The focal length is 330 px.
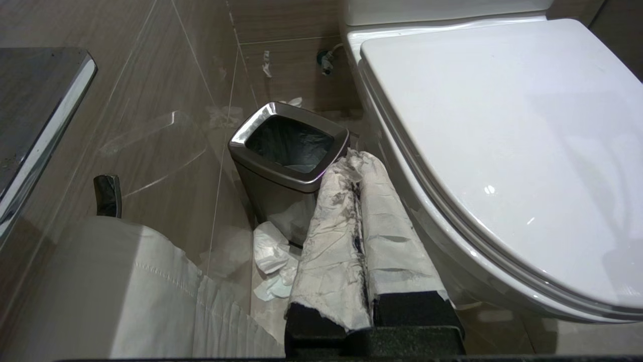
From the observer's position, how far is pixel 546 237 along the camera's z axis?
14.07 inches

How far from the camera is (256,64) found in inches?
39.68

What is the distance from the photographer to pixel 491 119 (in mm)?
456

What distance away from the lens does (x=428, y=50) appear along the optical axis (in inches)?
21.85

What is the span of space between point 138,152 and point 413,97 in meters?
0.371

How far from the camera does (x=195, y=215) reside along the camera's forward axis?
1.565ft

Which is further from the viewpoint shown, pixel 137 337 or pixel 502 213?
pixel 502 213

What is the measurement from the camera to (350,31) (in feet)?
2.180

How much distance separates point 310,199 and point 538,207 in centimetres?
36.9

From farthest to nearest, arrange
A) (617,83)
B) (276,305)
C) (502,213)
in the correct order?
(276,305)
(617,83)
(502,213)

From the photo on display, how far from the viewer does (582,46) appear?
1.789ft

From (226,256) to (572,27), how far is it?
740 millimetres

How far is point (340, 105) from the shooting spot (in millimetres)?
1149

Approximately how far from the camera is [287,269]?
2.533 feet

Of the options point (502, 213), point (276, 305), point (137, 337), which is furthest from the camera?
point (276, 305)

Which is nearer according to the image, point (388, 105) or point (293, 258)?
point (388, 105)

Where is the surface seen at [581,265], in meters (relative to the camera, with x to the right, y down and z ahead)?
(0.269, 0.089, 0.342)

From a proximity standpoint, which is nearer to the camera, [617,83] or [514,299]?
[514,299]

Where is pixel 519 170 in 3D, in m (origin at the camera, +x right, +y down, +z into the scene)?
(0.240, -0.013, 0.405)

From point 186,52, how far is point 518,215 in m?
0.519

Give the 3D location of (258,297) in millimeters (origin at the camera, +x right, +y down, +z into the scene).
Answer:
(-150, 266, 742)

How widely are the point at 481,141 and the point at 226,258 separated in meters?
0.466

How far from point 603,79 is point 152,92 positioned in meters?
0.631
